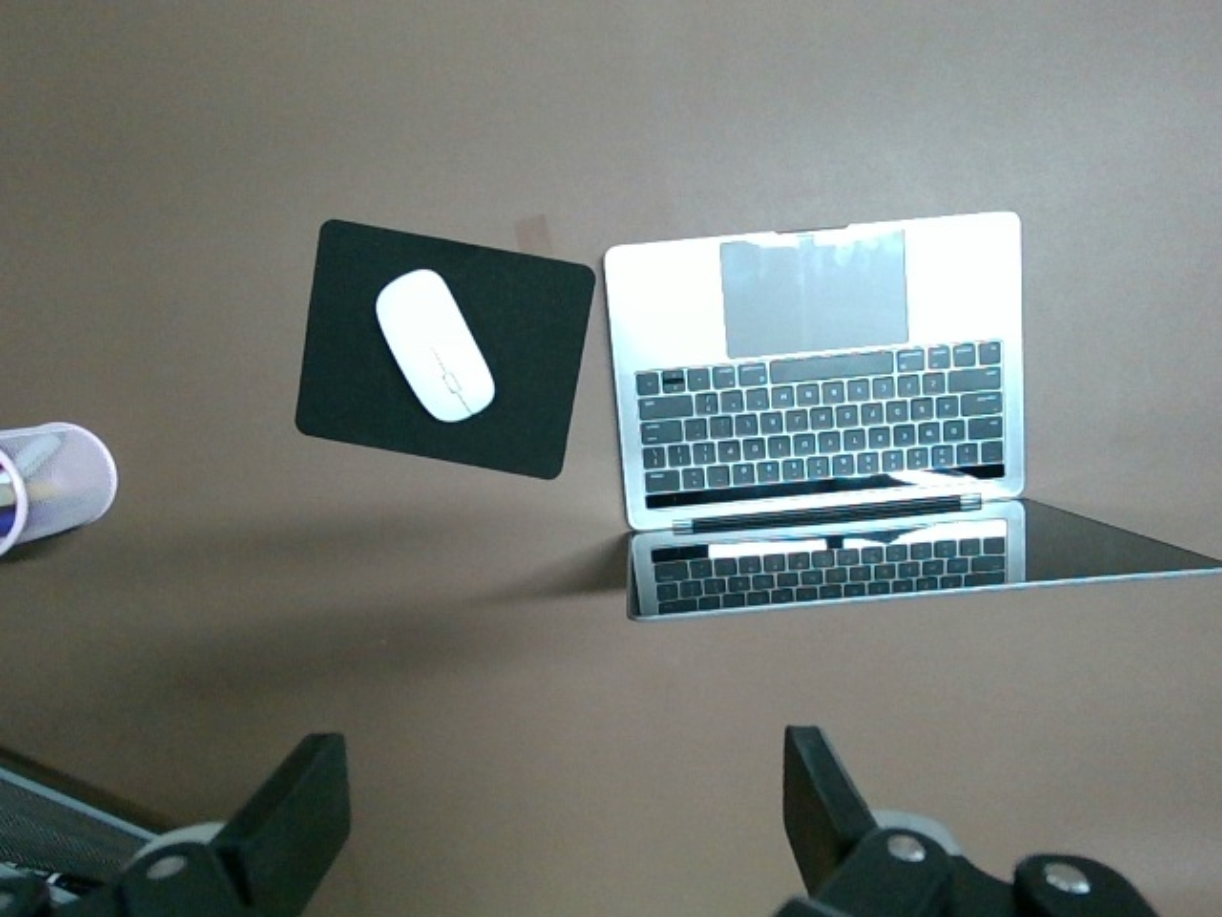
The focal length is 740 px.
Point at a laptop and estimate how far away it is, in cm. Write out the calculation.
Position in the image: (821, 381)
Endpoints: (618, 432), (1022, 397)
Size in pixels = √((1022 - 618)² + (432 - 397)²) = 406 px
Physical size ≈ 30.2 cm
Depth = focal length × physical size / size in pixels = 740 × 30.2 / 406 = 55.0 cm
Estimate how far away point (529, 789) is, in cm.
59.9
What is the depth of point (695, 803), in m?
0.599
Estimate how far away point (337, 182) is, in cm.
53.8
